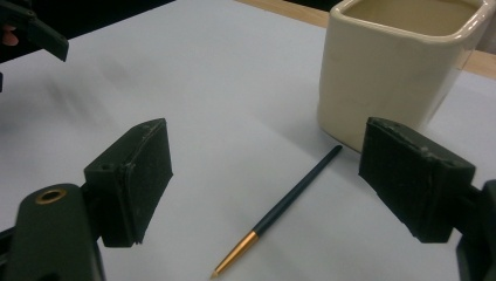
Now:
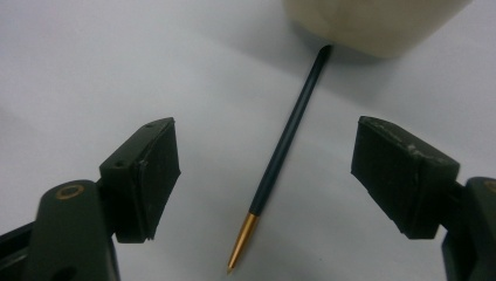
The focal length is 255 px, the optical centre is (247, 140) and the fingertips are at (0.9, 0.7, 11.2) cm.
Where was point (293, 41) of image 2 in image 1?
[318, 140]
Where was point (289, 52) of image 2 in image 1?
[314, 145]
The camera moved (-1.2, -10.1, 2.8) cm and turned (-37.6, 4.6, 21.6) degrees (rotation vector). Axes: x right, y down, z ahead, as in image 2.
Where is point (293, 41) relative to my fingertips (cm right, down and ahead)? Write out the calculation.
Match in image 1: (318, 140)
Lens distortion: small
Corrected for the turn = (318, 140) rotated by (37.6, -4.6, -21.6) degrees = (269, -83)
Parallax in y = -83 - 41 = -124 px
Pixels from centre = -83 - 140 = -223 px
Depth = (focal length × move down - pixels from centre × move ahead) / parallax = (255 × (-10.1) - (-223) × 2.8) / (-124) = (-2575.5 - (-624.4)) / (-124) = -1951.1 / (-124) = 15.7 cm
Right of the camera = (x - centre x) × depth / focal length = (293 - 247) × 15.7 / 255 = 2.8 cm
Down from the camera = (y - centre y) × depth / focal length = (41 - 140) × 15.7 / 255 = -6.1 cm
Offset = (right, down, depth) - fingertips = (2.8, -6.1, 15.7) - (0.9, 0.7, 11.2) = (1.9, -6.8, 4.5) cm
Between the fingers? no
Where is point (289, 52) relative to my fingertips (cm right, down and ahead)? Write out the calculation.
Match in image 1: (314, 145)
Lens distortion: small
Corrected for the turn = (314, 145) rotated by (37.6, -4.6, -21.6) degrees = (266, -73)
Parallax in y = -73 - 52 = -125 px
Pixels from centre = -73 - 140 = -213 px
Depth = (focal length × move down - pixels from centre × move ahead) / parallax = (255 × (-10.1) - (-213) × 2.8) / (-125) = (-2575.5 - (-596.4)) / (-125) = -1979.1 / (-125) = 15.8 cm
Right of the camera = (x - centre x) × depth / focal length = (289 - 247) × 15.8 / 255 = 2.6 cm
Down from the camera = (y - centre y) × depth / focal length = (52 - 140) × 15.8 / 255 = -5.5 cm
Offset = (right, down, depth) - fingertips = (2.6, -5.5, 15.8) - (0.9, 0.7, 11.2) = (1.7, -6.2, 4.6) cm
Between the fingers? no
